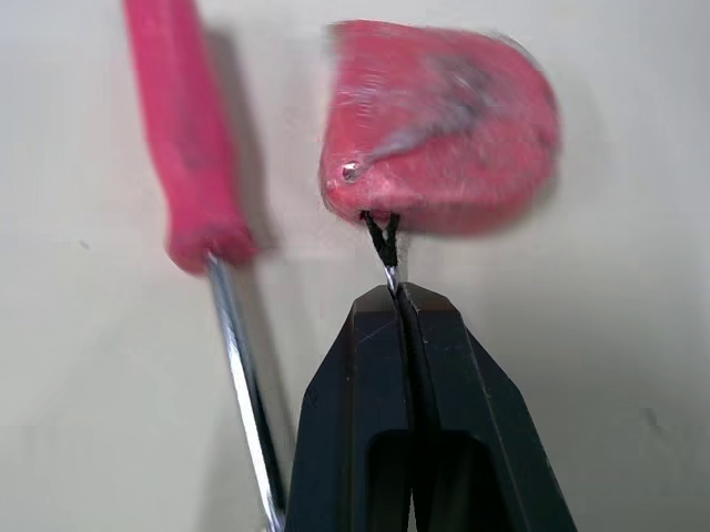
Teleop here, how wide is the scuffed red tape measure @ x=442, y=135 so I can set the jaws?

Around 5.4 centimetres.

